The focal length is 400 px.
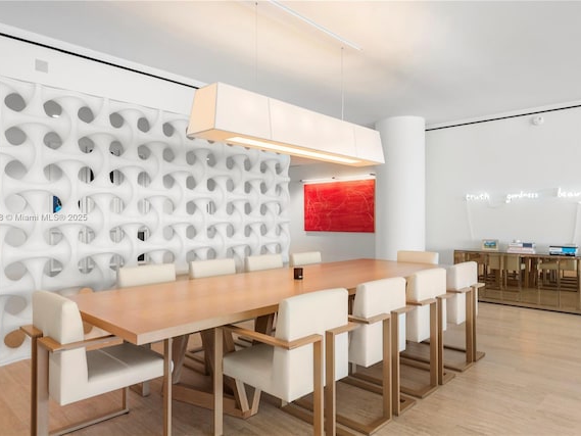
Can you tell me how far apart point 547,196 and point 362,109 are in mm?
3030

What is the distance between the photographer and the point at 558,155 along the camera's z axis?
5967 millimetres

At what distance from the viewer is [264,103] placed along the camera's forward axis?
3145 millimetres

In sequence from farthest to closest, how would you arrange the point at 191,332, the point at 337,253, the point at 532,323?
the point at 337,253 → the point at 532,323 → the point at 191,332

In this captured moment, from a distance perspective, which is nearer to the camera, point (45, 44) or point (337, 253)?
point (45, 44)

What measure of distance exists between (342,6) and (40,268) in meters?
3.60

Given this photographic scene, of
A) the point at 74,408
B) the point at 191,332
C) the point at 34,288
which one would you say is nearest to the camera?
the point at 191,332

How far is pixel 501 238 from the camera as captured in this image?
21.2 feet

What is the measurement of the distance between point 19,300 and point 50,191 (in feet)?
4.26

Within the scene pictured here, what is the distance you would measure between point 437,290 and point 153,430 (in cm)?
234

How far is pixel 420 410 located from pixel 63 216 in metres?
3.60

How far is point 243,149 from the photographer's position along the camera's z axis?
225 inches

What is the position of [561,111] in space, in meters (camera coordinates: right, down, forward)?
(3.94, -1.55, 5.94)

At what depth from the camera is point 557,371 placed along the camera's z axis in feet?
11.5

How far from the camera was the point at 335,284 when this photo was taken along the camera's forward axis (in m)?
3.19

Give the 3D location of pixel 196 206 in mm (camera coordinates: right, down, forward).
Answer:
(-1200, -143, 5115)

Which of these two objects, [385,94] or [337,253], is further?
[337,253]

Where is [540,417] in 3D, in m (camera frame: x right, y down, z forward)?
(1.65, 1.32, 2.69)

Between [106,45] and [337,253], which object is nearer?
[106,45]

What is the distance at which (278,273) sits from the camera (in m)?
3.82

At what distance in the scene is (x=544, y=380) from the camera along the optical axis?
330cm

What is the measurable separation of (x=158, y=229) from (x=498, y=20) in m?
3.96

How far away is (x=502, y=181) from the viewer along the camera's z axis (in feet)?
21.2
